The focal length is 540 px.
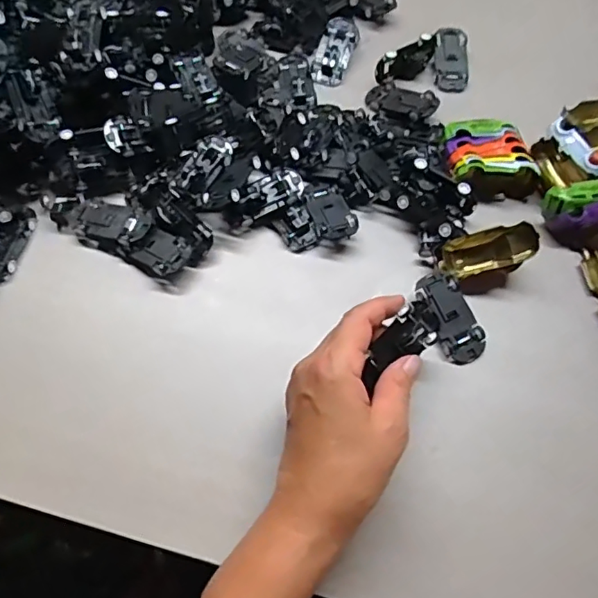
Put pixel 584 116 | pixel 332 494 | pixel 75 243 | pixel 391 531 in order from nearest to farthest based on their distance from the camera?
pixel 332 494
pixel 391 531
pixel 75 243
pixel 584 116

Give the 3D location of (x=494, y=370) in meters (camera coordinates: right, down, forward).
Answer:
(0.135, 0.050, 0.375)

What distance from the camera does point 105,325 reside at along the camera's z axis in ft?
1.300

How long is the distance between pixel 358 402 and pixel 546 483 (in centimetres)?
14.4

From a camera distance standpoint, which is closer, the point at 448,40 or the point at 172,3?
the point at 172,3

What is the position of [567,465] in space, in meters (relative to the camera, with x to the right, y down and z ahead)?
(0.171, 0.106, 0.347)

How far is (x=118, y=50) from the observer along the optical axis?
434 mm

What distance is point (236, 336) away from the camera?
386mm

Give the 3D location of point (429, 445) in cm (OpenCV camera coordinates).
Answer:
(8.6, 9.7, 36.0)

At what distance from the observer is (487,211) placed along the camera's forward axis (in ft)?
1.451

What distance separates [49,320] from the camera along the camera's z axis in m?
0.397

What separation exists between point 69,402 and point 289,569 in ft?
0.639

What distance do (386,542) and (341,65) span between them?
402 mm

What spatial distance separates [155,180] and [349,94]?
19.7 centimetres

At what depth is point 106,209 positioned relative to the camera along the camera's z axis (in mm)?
418

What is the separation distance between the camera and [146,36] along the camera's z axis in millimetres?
447

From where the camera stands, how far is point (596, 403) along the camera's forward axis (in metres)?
0.364

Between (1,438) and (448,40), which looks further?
(448,40)

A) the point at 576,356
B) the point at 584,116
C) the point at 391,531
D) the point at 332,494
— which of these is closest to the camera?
the point at 332,494

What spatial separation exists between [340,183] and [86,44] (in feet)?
0.729

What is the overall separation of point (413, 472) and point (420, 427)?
1.16 inches

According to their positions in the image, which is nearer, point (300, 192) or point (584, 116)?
point (300, 192)

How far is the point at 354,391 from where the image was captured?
29.9 centimetres
